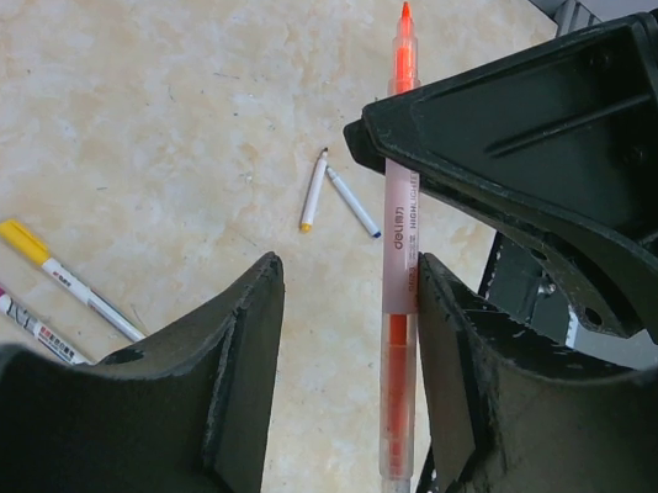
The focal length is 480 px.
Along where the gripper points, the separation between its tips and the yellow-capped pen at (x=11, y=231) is twelve centimetres.
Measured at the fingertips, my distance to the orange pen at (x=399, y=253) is two centimetres.
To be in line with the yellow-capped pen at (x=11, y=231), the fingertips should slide twenty-four centimetres left.
